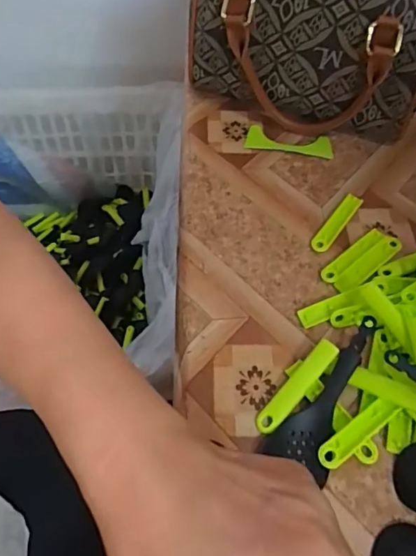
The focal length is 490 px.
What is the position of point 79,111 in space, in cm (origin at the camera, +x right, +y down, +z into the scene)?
(-28.0, -36.4, 103.8)

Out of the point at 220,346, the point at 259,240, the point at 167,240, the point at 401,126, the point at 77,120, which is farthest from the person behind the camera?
the point at 77,120

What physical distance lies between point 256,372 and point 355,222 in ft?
0.56

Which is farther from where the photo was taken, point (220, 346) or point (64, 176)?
point (64, 176)

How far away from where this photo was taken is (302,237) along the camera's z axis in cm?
42.2

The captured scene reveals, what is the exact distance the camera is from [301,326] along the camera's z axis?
1.230 ft

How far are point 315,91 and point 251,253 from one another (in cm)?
18.2

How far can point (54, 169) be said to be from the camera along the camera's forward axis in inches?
45.24

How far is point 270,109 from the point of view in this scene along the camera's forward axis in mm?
501

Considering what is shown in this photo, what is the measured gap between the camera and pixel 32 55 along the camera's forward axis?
4.068 feet

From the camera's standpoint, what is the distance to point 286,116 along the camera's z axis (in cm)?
50.1

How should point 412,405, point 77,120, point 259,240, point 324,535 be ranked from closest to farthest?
point 324,535, point 412,405, point 259,240, point 77,120

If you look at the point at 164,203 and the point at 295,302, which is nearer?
the point at 295,302

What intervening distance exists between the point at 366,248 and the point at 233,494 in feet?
0.91

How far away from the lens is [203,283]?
0.40 m

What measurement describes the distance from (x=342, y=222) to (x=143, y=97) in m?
0.74

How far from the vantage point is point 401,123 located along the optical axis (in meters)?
0.47

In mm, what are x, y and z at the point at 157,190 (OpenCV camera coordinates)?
(-92, -160, 883)

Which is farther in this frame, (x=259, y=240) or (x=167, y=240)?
(x=167, y=240)

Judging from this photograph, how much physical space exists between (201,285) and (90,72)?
1.09 metres

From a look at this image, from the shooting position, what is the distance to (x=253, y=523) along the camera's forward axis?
0.595 feet

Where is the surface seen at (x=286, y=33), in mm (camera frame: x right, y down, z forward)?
(71, -222, 425)

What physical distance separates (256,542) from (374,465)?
0.572 ft
